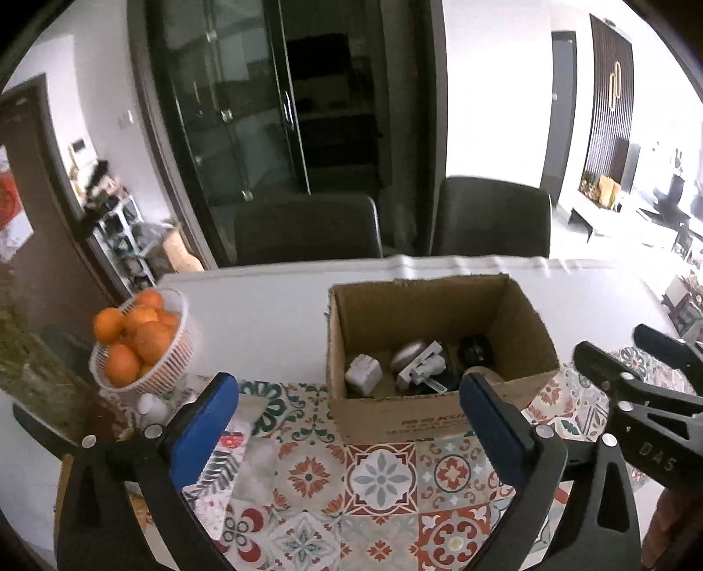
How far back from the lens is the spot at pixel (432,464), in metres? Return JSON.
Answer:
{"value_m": 0.290}
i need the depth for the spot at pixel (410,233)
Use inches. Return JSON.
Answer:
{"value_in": 67.4}
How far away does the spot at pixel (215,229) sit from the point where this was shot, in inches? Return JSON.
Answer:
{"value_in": 63.3}
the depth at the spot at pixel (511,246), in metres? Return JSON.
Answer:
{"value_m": 0.691}
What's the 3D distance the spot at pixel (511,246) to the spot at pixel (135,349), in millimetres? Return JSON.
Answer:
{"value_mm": 937}
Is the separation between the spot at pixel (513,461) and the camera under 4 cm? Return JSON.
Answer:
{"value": false}
